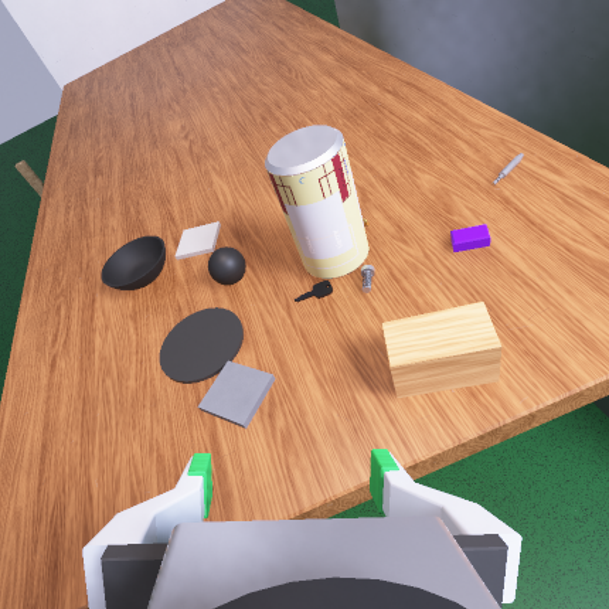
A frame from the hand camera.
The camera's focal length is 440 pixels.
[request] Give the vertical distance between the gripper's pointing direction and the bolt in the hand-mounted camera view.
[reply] Up by 2.4 inches
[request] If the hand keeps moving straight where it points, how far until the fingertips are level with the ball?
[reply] 11.4 inches
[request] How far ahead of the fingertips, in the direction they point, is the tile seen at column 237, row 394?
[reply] 7.7 inches
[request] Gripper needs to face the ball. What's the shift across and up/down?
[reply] Left by 1.8 inches and up by 2.8 inches
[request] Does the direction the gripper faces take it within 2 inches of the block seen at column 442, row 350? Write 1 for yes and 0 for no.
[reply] 0
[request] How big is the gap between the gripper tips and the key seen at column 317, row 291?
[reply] 10.5 inches
